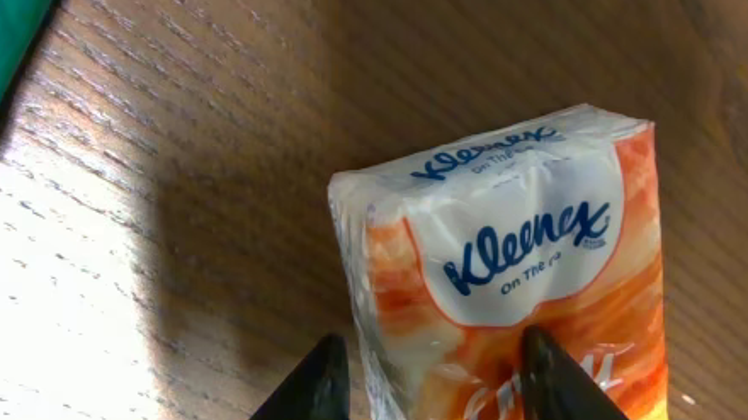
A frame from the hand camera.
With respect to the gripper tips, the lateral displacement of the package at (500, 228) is 0.011m to the right.
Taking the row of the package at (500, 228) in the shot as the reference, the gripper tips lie below it.
